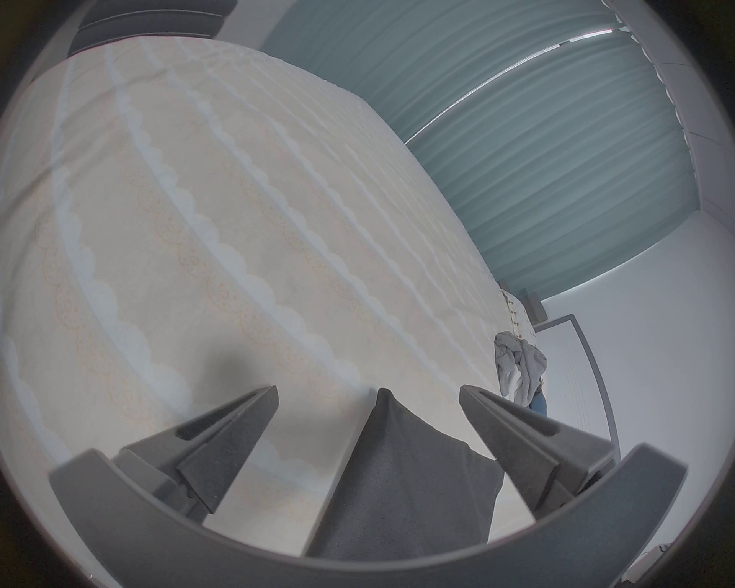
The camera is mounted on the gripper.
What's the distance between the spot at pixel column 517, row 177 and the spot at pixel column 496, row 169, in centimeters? roughly 16.0 centimeters
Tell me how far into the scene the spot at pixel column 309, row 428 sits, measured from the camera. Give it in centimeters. Roughly 10.8 centimeters.
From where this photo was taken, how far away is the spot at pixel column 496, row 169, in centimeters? Around 102.7 centimeters.
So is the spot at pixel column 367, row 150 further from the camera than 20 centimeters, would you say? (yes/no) yes
